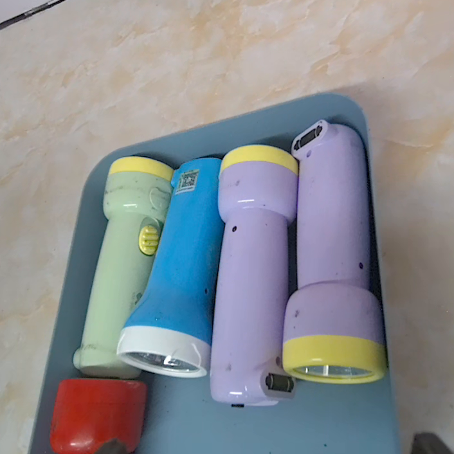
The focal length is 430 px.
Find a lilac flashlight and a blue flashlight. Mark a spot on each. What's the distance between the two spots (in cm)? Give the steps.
Lilac flashlight: at (252, 381), depth ≈ 19.3 cm
Blue flashlight: at (166, 335), depth ≈ 21.2 cm
Offset in the image plane ≈ 4.5 cm
Depth offset = 21.2 - 19.3 = 1.9 cm
Total distance = √(offset in the image plane² + depth offset²) = √(4.5² + 1.9²) = 4.9 cm
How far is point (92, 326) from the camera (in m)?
0.246
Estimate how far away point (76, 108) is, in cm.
40.9
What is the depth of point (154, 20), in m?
0.414
